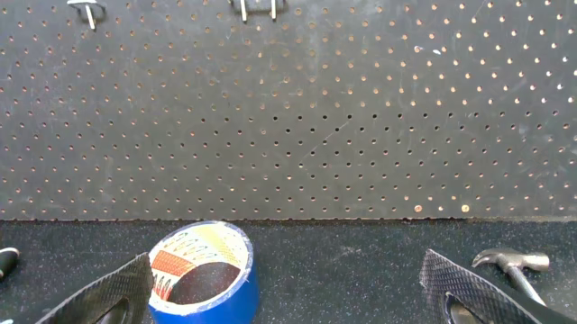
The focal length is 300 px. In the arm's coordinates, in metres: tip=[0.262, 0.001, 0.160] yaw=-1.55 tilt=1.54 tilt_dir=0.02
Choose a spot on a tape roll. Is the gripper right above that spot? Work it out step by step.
Tape roll: at (205, 289)
Where the gripper would land: below the picture
Error right in the picture ~ -0.080 m
Error up in the picture ~ 0.099 m
Picture right, in the arm's axes = (cos(yaw), sin(yaw)) = (cos(-1.55), sin(-1.55)) = (0.021, -1.000)
Picture up, in the arm's axes = (-sin(yaw), cos(yaw)) = (1.000, 0.021)
Move = error right * picture right + error up * picture up = -0.080 * (0.021, -1.000) + 0.099 * (1.000, 0.021) = (0.097, 0.082) m
New position = tip + move = (0.262, 0.001) + (0.097, 0.082) = (0.359, 0.083) m
Length of the move = sqrt(0.097**2 + 0.082**2) = 0.127 m
Lined up (within 0.02 m)? 0.127 >= 0.02, so no
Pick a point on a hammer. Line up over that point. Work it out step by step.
Hammer: at (511, 260)
Where the gripper would land: below the picture
Error right in the picture ~ 0.193 m
Error up in the picture ~ 0.116 m
Picture right, in the arm's axes = (cos(yaw), sin(yaw)) = (cos(-1.55), sin(-1.55)) = (0.021, -1.000)
Picture up, in the arm's axes = (-sin(yaw), cos(yaw)) = (1.000, 0.021)
Move = error right * picture right + error up * picture up = 0.193 * (0.021, -1.000) + 0.116 * (1.000, 0.021) = (0.120, -0.191) m
New position = tip + move = (0.262, 0.001) + (0.120, -0.191) = (0.382, -0.190) m
Length of the move = sqrt(0.120**2 + (-0.191)**2) = 0.226 m
Already lined up (within 0.02 m)? 0.226 >= 0.02, so no
